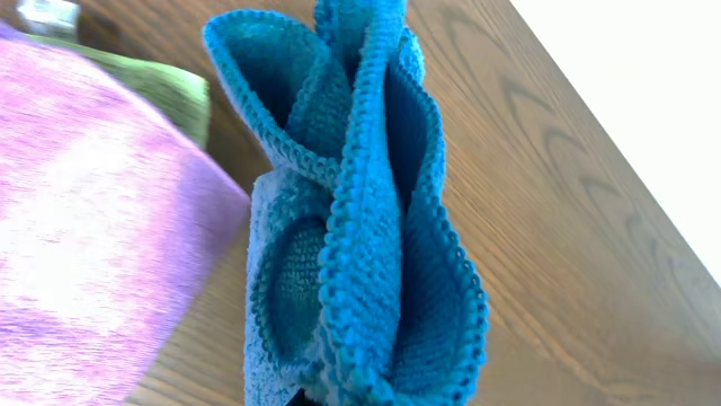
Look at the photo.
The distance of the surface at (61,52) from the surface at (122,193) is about 51mm.
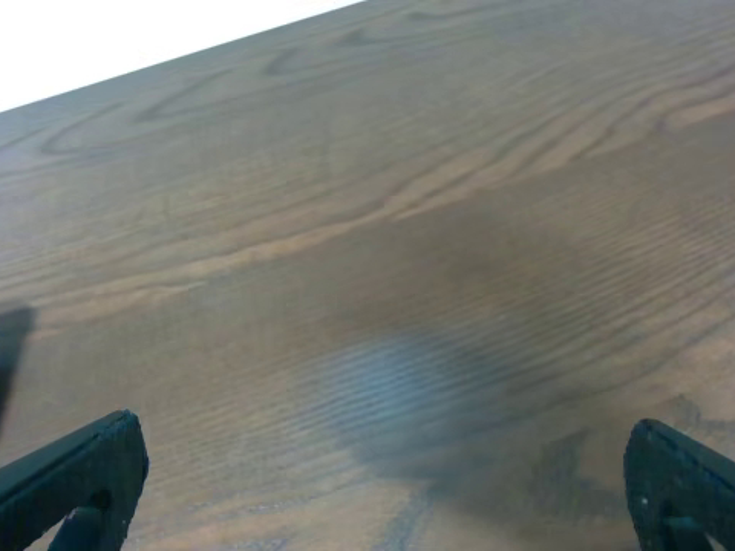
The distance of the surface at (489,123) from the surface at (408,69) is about 115mm.
